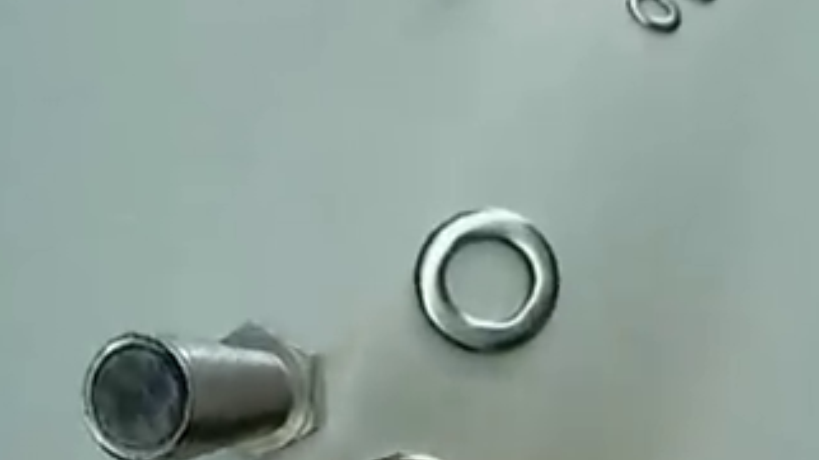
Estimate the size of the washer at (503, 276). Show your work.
Real size ≈ 3.6 cm
Opposite edges: (417, 294), (556, 266)
Apparent size = √((556 − 417)² + (294 − 266)²) = 142 px
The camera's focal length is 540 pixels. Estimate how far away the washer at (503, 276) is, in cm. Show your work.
Depth = focal length × real size / apparent size = 540 × 3.6 / 142 = 13.7 cm
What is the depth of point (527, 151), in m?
0.138
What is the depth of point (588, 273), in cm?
13.2
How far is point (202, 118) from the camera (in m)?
0.142
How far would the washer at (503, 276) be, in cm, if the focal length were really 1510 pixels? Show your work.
Depth = focal length × real size / apparent size = 1510 × 3.6 / 142 = 38.3 cm
